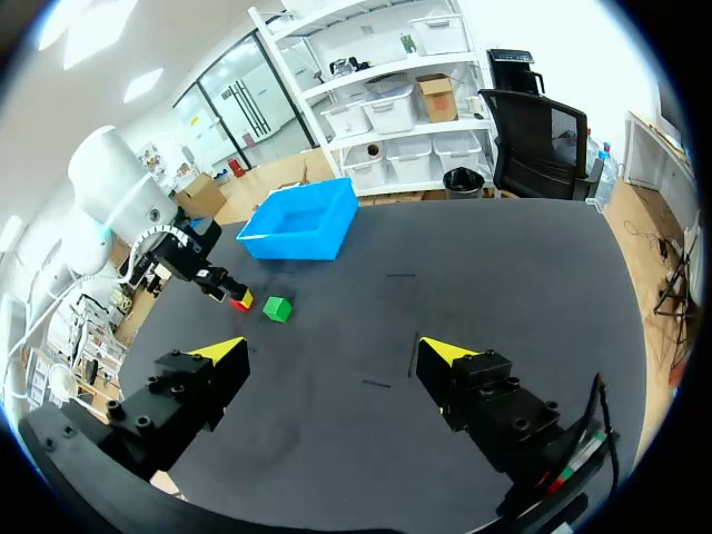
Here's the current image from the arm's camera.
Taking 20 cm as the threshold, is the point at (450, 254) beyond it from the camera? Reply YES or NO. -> YES.
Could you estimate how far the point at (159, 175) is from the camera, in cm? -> 322.5 cm.
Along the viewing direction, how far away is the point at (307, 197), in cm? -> 53.1 cm.
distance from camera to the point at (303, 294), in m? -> 0.392 m.
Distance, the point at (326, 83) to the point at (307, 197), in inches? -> 42.3 in.
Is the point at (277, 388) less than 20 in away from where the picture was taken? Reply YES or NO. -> YES.
